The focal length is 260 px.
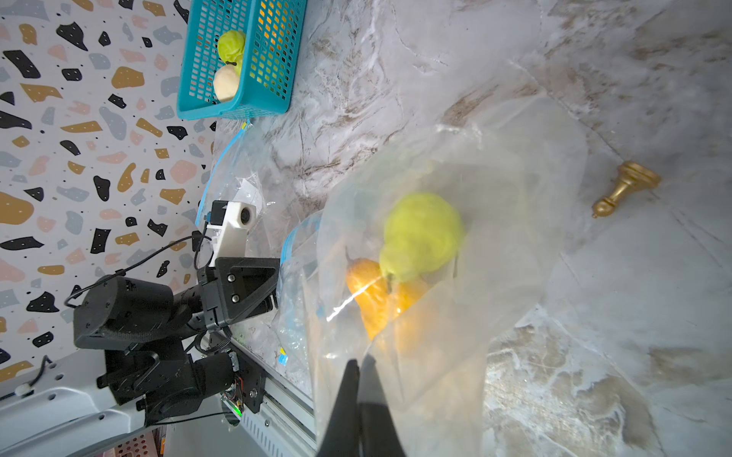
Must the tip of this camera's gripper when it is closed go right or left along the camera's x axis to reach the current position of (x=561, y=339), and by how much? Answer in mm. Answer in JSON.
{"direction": "right", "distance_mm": 167}

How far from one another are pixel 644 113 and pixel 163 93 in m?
0.842

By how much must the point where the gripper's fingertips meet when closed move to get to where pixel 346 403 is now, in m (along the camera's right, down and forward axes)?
(-0.005, -0.004, -0.023)

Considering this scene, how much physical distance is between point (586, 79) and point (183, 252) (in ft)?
2.758

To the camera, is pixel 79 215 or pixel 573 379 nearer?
pixel 573 379

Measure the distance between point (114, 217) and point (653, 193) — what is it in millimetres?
868

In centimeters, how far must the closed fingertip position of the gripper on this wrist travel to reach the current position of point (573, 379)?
21.5

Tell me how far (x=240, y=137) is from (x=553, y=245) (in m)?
0.579

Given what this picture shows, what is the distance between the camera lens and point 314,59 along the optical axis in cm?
43.1

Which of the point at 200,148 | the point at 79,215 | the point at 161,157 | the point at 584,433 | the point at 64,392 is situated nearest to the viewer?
the point at 584,433

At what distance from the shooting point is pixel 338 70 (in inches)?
15.56

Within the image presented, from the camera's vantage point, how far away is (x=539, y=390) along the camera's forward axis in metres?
0.219

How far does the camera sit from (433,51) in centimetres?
30.3

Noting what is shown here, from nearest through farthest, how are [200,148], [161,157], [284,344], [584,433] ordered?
[584,433] < [284,344] < [161,157] < [200,148]

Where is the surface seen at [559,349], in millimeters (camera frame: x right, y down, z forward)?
(166, 95, 214)

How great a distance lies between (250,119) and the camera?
1.771ft

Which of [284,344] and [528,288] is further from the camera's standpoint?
[284,344]

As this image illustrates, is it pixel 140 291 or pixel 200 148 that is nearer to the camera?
pixel 140 291

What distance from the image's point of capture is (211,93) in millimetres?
540

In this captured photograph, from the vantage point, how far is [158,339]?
0.311 m

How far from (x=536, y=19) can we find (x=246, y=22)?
1.908 ft

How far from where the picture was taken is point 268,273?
293mm

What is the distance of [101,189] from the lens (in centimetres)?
55.8

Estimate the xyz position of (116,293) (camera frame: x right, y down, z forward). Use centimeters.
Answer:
(-24.2, 6.1, 25.3)

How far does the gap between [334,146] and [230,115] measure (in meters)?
0.254

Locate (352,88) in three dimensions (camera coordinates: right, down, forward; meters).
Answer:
(-0.012, -0.188, 0.375)

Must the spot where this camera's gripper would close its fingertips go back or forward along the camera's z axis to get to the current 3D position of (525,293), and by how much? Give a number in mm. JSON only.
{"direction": "forward", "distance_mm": 135}
